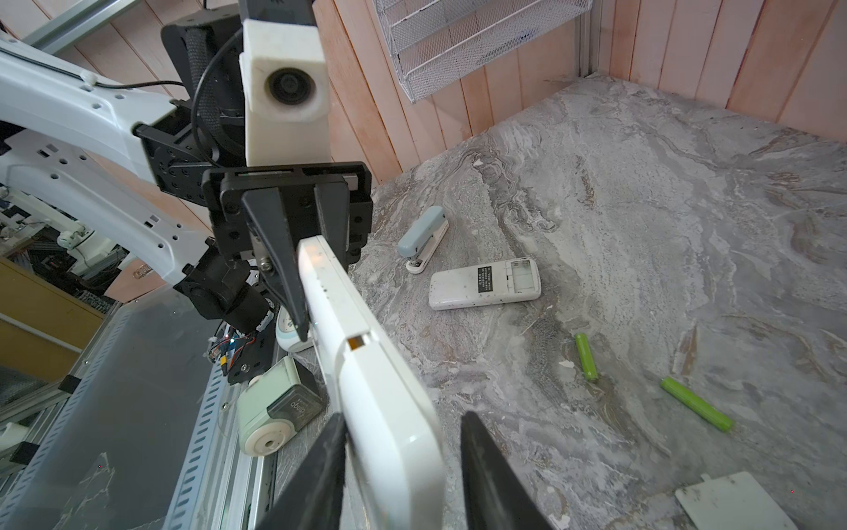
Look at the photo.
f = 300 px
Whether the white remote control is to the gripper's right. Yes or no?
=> Yes
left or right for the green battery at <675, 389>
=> Right
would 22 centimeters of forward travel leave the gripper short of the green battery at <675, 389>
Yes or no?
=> No
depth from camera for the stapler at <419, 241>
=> Roughly 42.2 centimeters
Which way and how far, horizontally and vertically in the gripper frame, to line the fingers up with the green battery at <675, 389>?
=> 22.1 centimeters right; 10.7 centimeters down
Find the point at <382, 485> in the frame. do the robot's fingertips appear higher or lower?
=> Higher
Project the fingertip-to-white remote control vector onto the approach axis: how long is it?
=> Roughly 24.2 centimeters
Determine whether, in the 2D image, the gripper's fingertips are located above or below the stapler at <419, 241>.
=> Below
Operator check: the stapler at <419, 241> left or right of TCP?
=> Right
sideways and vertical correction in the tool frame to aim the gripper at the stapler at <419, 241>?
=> 2.8 centimeters right; 8.2 centimeters down
